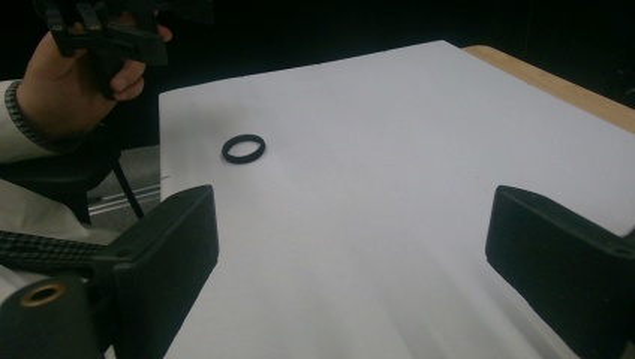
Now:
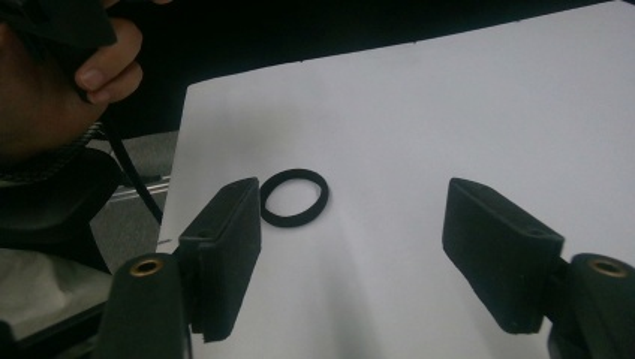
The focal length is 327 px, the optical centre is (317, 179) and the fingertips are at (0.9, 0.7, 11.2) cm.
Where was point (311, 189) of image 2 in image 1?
[256, 145]
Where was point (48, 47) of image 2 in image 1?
[94, 62]
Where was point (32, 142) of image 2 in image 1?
[68, 126]
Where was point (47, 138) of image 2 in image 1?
[78, 123]
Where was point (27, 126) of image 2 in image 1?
[71, 114]
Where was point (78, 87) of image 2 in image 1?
[111, 89]
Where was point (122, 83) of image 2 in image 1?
[134, 87]
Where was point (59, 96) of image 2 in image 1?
[92, 95]
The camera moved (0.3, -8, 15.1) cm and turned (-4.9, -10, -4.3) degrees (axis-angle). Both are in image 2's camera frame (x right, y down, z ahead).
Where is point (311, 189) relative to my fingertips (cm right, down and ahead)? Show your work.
In image 1: (256, 145)
Lens distortion: small
With the camera's turn undone = (256, 145) rotated by (4.9, 10, 4.3) degrees = (317, 115)
Shift in y = 115 − 189 = -74 px
Pixels from centre = 115 − 179 = -64 px
Depth = (focal length × move down − pixels from centre × move ahead) / shift = (327 × (-8) − (-64) × 15.1) / (-74) = (-2616 − (-966.4)) / (-74) = -1649.6 / (-74) = 22.3 cm
Right of the camera = (x − centre x) × depth / focal length = (311 − 317) × 22.3 / 327 = -0.4 cm
Down from the camera = (y − centre y) × depth / focal length = (189 − 179) × 22.3 / 327 = 0.7 cm
Offset = (right, down, depth) − fingertips = (-0.4, 0.7, 22.3) − (0.9, 0.7, 11.2) = (-1.3, 0.0, 11.1) cm
Between the fingers? no
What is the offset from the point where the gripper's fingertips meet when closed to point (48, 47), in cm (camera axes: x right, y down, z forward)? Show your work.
In image 1: (94, 62)
Lens distortion: small
With the camera's turn undone = (94, 62) rotated by (4.9, 10, 4.3) degrees = (173, 29)
Shift in x = 173 − 48 = 125 px
Pixels from centre = 173 − 317 = -144 px
Depth = (focal length × move right − pixels from centre × move ahead) / shift = (327 × 0.3 − (-144) × 15.1) / 125 = (98.1 − (-2174.4)) / 125 = 2272.5 / 125 = 18.2 cm
Right of the camera ≈ -15.1 cm
Down from the camera ≈ -7.5 cm
Offset = (right, down, depth) − fingertips = (-15.1, -7.5, 18.2) − (0.9, 0.7, 11.2) = (-16.0, -8.2, 7.0) cm
Between the fingers? no
